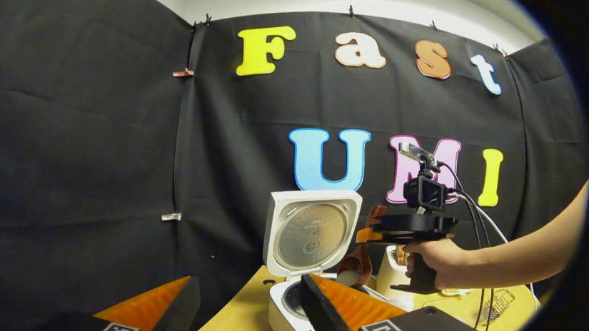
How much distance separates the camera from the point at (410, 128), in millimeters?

890 mm

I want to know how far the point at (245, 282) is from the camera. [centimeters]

93.4 cm

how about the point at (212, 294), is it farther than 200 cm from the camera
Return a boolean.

false

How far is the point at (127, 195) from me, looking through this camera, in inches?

25.1 in

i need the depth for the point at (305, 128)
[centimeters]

94.1 cm

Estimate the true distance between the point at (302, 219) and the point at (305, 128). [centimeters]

53.4 cm

